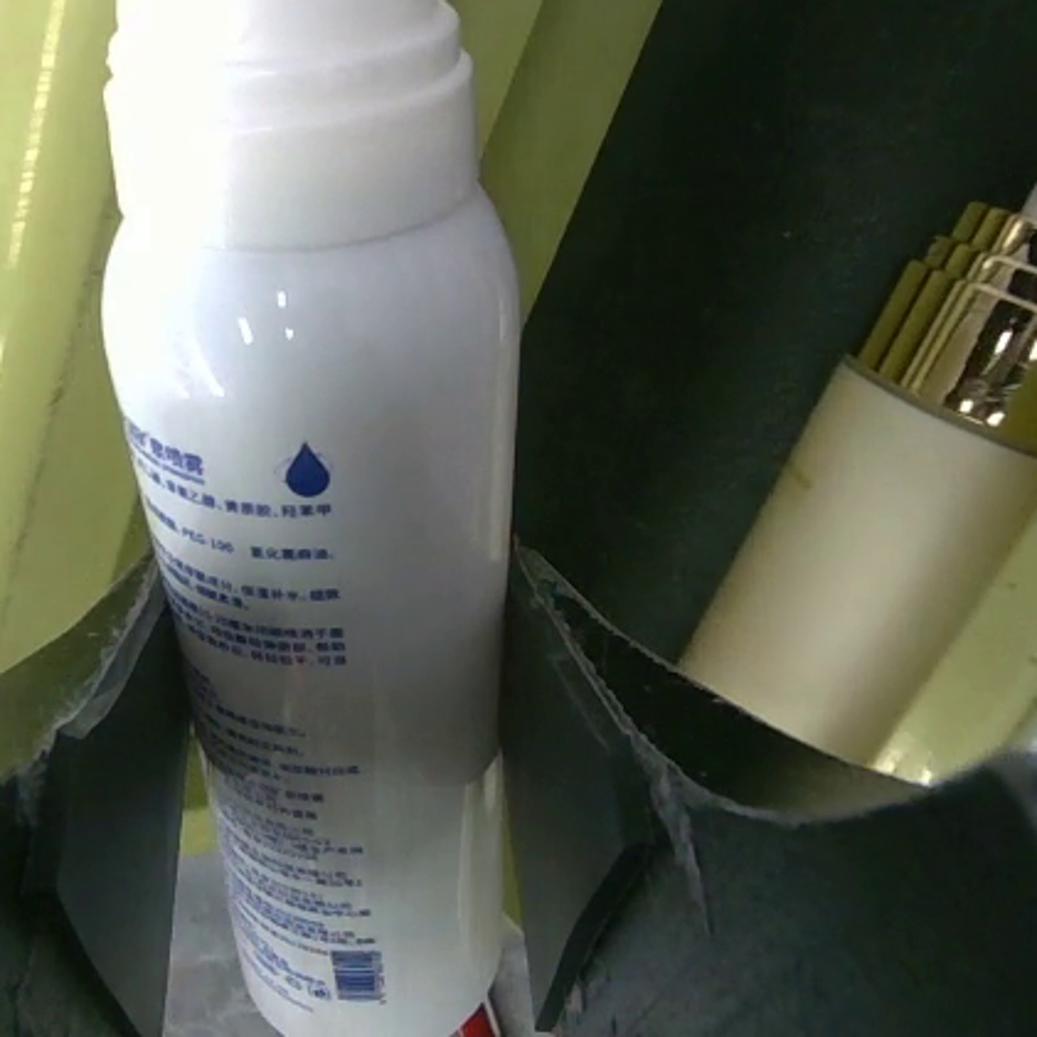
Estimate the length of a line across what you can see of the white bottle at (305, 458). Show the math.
Actual size ≈ 3.9 cm
Edges: (131, 458), (513, 458)
Size in pixels = 513 − 131 = 382 px
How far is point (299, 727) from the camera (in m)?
0.12
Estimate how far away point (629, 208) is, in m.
0.25
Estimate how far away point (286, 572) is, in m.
0.10
